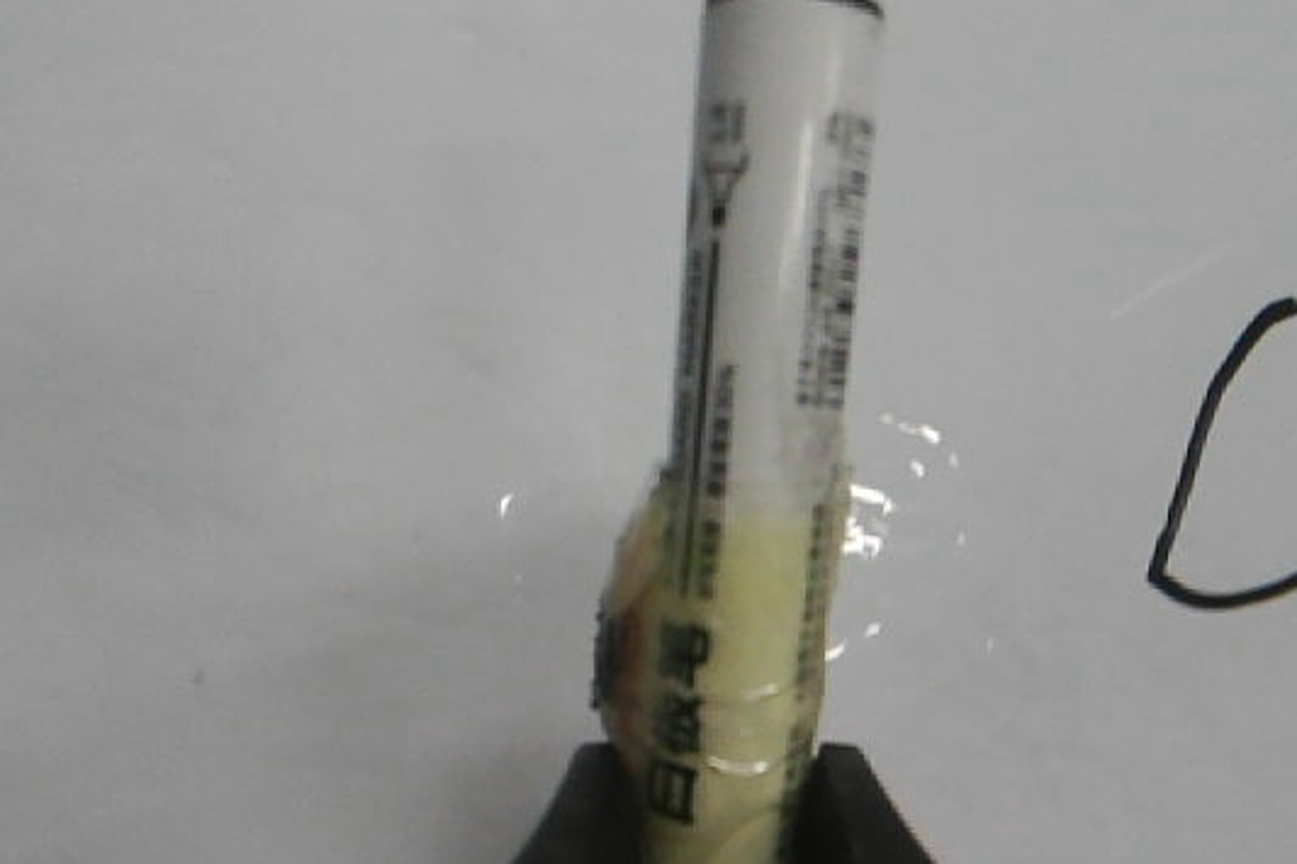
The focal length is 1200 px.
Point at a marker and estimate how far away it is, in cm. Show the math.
Location: (716, 595)
Endpoints: (631, 524), (839, 551)
Size in the image = √((839 − 631)² + (551 − 524)²) = 210 px
Physical size ≈ 2.0 cm
Distance from the camera = focal length × physical size / size in the image = 1200 × 2.0 / 210 = 11.4 cm
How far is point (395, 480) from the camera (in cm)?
18.9
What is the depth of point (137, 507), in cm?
18.3
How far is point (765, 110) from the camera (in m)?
0.097
